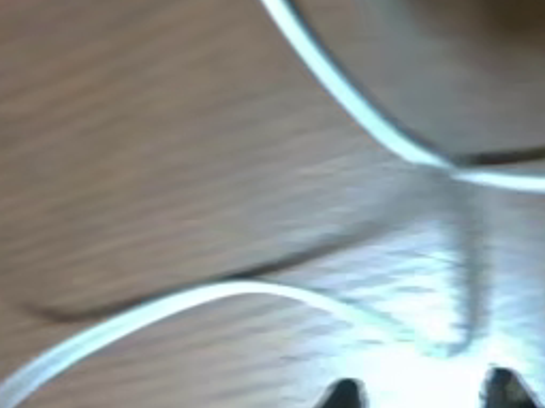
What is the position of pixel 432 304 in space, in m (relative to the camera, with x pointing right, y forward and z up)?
(0.040, 0.169, -0.025)

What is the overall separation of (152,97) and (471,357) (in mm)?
102

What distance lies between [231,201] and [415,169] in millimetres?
47

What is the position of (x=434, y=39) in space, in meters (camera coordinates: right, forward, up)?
(0.036, 0.150, 0.037)

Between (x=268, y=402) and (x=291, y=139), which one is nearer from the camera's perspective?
(x=291, y=139)

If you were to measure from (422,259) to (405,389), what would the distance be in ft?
0.12

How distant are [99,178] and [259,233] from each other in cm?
4.4

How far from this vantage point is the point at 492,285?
0.16m

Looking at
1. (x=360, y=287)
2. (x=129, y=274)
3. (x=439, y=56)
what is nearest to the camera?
(x=439, y=56)

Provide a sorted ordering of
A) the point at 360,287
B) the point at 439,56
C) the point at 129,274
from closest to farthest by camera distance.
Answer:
the point at 439,56 → the point at 360,287 → the point at 129,274

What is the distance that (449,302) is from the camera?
16.8cm

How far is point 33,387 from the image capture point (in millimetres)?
218

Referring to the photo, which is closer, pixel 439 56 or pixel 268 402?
pixel 439 56

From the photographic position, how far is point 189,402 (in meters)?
0.20

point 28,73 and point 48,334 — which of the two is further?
point 48,334

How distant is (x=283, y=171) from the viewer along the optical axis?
172 millimetres

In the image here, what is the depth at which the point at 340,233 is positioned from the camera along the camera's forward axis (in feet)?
0.56

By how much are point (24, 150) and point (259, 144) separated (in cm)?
6.4

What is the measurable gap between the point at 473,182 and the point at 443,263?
22mm

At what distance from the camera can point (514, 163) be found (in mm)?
152

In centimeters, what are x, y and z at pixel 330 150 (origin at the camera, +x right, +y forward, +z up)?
(1.4, 16.6, 1.3)

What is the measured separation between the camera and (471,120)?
6.01 inches

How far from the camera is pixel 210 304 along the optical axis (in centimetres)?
19.0
